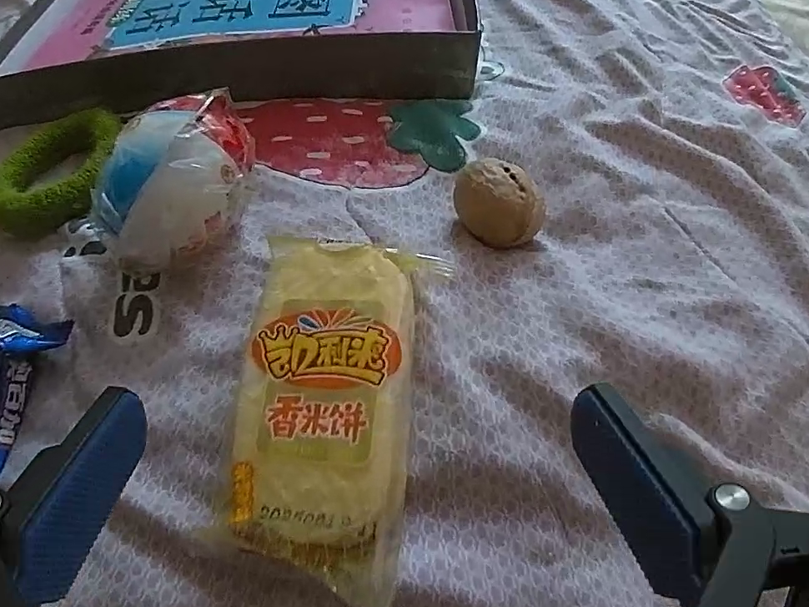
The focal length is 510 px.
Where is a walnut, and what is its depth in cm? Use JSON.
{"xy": [499, 205], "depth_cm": 16.5}
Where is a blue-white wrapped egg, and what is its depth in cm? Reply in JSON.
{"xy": [172, 187], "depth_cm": 14.4}
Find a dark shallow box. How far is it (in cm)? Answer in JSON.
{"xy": [233, 74], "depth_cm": 23.4}
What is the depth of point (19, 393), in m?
0.137
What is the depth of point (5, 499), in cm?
6.1
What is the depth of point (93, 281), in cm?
17.1
